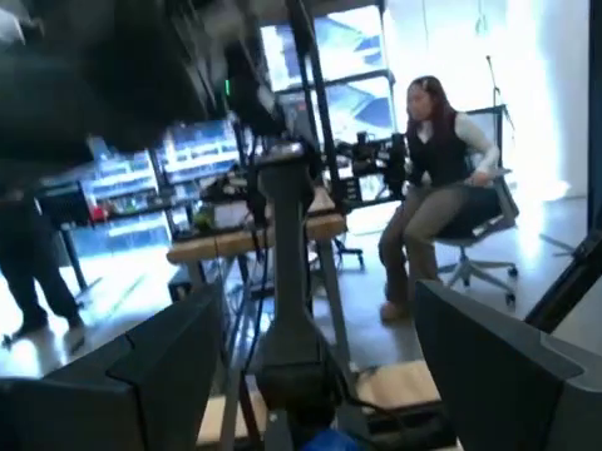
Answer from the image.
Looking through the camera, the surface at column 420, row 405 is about 1.6ft away.
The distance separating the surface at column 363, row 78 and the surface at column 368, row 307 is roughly 7.7ft.
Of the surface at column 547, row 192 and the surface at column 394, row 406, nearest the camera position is the surface at column 394, row 406.
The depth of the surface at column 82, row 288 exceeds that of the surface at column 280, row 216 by 11.5ft.
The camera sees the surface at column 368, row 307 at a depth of 8.4ft.
